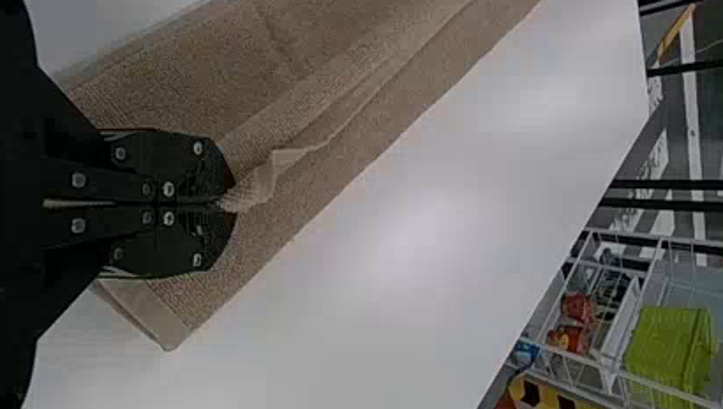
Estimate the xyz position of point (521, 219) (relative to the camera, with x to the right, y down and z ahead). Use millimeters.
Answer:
(221, 21, 527)

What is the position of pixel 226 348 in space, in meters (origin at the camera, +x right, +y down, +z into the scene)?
(-0.097, 0.103, 0.275)

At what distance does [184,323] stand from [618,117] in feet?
2.730

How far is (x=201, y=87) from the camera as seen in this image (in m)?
0.245

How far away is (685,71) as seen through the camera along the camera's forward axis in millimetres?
1581

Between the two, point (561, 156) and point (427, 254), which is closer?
point (427, 254)

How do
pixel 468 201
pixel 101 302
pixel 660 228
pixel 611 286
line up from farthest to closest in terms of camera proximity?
pixel 660 228
pixel 611 286
pixel 468 201
pixel 101 302

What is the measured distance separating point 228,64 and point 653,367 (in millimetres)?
1615

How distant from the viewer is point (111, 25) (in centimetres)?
21.9

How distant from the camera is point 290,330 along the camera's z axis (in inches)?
12.09

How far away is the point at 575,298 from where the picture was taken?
1596mm

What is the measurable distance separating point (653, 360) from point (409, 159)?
1.439 metres

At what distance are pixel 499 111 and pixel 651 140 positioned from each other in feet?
13.642

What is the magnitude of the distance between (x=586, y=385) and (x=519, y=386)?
0.357 m

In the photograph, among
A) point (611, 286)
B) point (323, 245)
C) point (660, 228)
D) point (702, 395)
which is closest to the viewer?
point (323, 245)

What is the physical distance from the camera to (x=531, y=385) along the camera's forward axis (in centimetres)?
209.7

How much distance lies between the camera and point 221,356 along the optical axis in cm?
27.3

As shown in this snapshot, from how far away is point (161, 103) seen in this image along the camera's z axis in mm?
231

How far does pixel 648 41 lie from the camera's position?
3.277 m

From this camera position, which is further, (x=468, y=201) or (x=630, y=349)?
(x=630, y=349)

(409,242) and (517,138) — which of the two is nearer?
(409,242)

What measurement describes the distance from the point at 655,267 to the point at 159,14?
234.4 centimetres

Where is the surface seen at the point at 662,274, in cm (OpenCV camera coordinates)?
(147.4, 34.2, 185.3)
